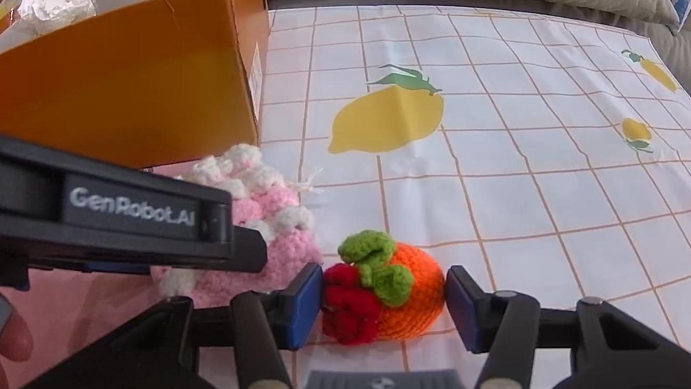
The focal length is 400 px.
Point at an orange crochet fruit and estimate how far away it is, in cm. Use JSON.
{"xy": [392, 291], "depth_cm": 12.7}
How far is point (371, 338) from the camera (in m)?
0.132
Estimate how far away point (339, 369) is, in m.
0.155
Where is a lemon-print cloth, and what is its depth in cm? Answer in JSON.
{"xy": [524, 153], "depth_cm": 25.5}
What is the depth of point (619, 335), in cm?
7.2
